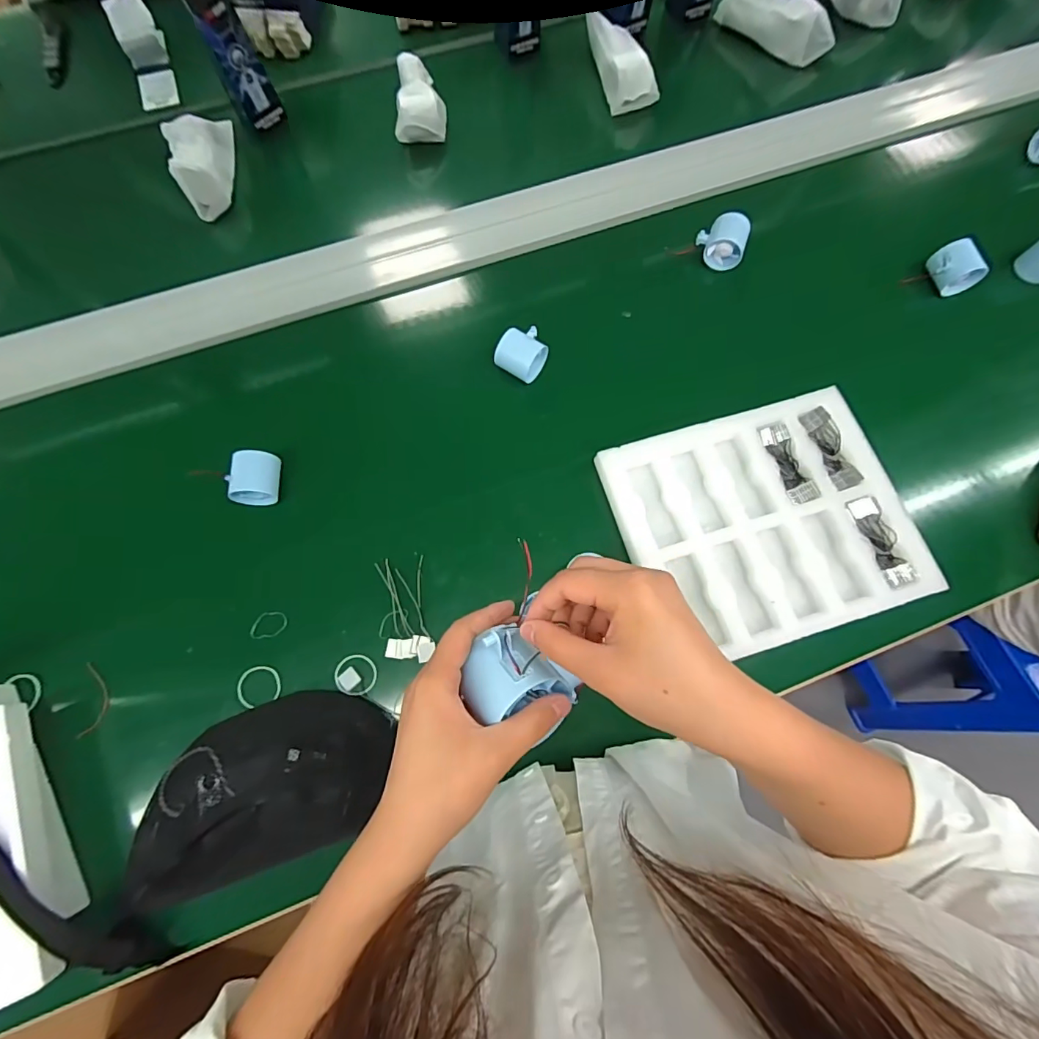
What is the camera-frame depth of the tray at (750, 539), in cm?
58.5
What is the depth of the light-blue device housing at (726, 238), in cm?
72.0
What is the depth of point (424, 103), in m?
0.762
